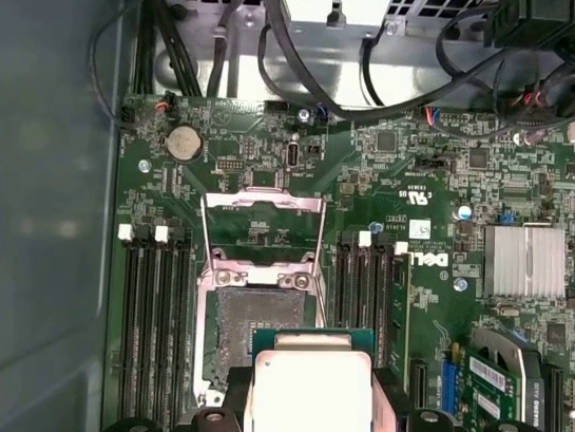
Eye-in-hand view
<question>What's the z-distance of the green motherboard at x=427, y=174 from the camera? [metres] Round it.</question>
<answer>0.26 m</answer>
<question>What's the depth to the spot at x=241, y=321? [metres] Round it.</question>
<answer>0.25 m</answer>
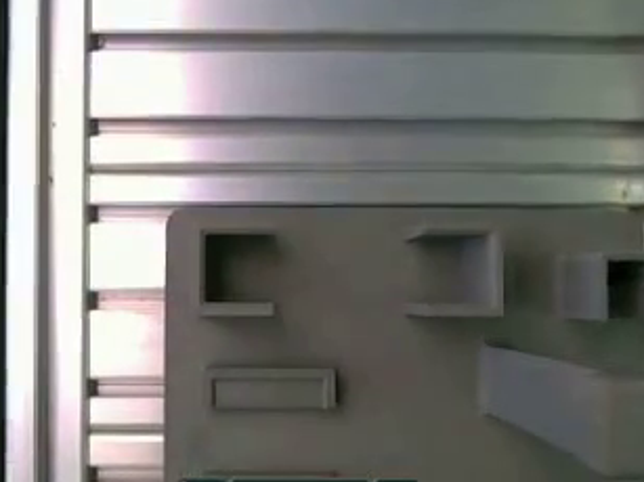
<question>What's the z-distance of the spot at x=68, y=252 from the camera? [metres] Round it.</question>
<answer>0.37 m</answer>
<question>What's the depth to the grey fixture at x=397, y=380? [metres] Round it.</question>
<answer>0.38 m</answer>
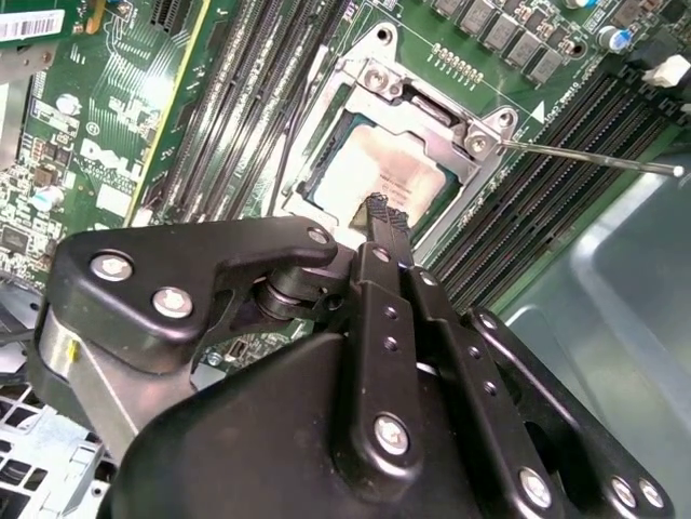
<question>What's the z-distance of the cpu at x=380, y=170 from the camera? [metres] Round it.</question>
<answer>0.17 m</answer>
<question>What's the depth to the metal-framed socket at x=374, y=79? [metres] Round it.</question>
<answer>0.15 m</answer>
